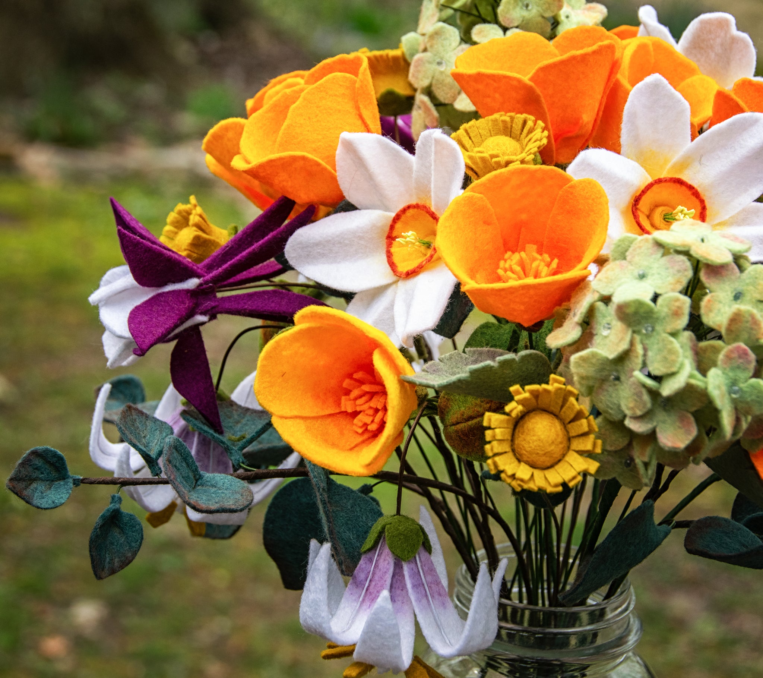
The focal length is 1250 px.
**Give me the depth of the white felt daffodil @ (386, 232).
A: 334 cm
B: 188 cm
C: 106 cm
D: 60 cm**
D

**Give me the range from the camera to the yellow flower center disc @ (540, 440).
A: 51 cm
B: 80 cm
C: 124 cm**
A

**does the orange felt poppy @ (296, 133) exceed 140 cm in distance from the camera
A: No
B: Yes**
A

